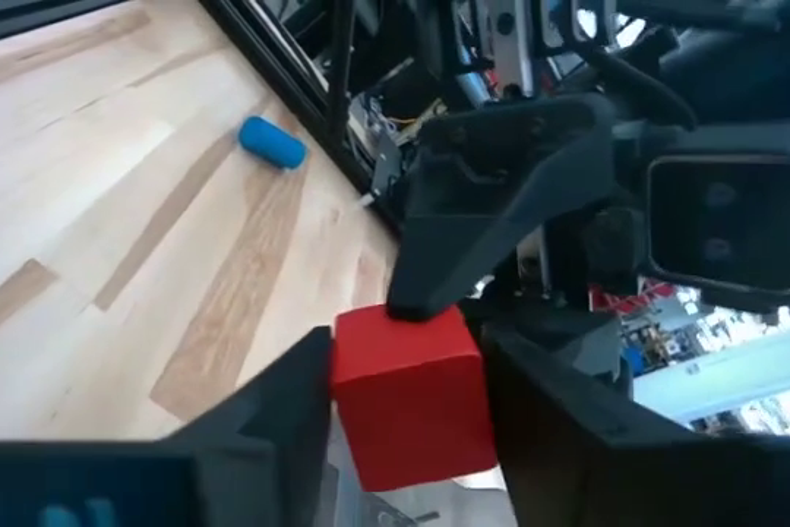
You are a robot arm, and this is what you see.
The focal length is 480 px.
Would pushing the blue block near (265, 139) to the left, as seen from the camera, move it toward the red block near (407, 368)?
no
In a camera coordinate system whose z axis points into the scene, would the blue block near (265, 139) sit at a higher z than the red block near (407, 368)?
yes
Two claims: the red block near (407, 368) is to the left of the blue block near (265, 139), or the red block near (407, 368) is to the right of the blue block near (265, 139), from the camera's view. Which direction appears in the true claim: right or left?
right
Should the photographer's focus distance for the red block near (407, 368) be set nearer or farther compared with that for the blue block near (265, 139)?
nearer
